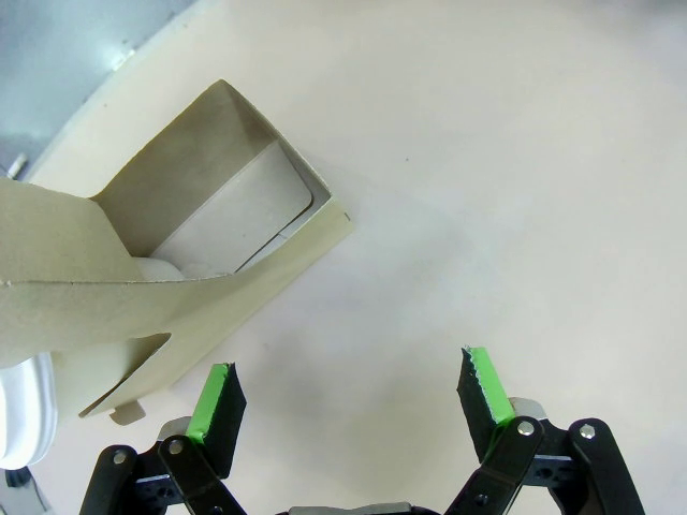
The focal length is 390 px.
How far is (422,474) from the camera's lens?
8.97 inches

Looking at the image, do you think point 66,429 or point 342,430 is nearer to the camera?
point 342,430

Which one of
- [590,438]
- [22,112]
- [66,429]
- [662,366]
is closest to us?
[590,438]

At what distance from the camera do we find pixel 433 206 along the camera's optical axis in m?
0.242

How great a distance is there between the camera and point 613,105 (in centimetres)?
22.8

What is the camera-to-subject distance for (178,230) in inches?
10.46

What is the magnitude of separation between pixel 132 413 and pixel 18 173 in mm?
292

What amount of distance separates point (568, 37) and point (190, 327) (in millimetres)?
339

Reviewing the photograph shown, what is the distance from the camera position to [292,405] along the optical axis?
24.5cm

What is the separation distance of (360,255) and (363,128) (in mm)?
87

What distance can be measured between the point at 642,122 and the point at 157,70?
15.91 inches

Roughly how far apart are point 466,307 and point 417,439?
0.298 ft

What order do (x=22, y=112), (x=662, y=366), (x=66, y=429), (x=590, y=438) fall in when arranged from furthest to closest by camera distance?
(x=22, y=112), (x=66, y=429), (x=662, y=366), (x=590, y=438)

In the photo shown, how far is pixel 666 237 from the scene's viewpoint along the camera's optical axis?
8.43 inches

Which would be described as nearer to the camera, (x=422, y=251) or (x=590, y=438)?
(x=590, y=438)

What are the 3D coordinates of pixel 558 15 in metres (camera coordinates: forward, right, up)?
(0.239, 0.177, 0.204)

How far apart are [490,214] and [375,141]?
0.294 ft

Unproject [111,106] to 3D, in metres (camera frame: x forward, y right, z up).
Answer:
(0.291, -0.212, 0.143)

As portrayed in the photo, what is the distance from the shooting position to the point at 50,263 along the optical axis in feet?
0.335

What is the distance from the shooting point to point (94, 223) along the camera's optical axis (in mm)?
160

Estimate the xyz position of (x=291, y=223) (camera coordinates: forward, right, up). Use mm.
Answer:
(255, -34, 26)

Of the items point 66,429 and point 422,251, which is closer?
point 422,251

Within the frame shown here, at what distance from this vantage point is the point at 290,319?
0.250 m
